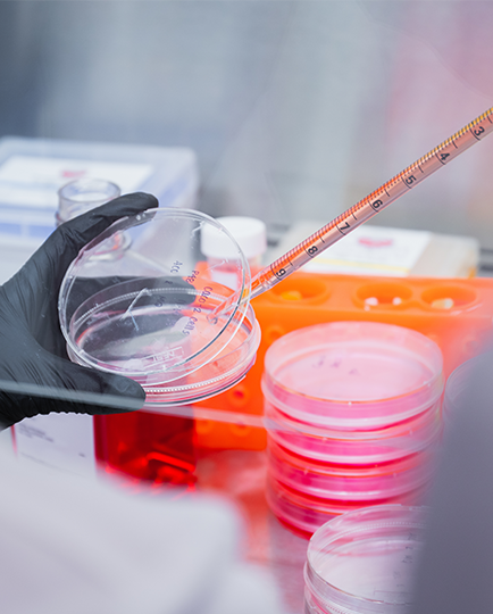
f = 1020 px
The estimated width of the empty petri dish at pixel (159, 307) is 10.0 cm.
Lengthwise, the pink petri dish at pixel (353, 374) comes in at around 9.2 cm.
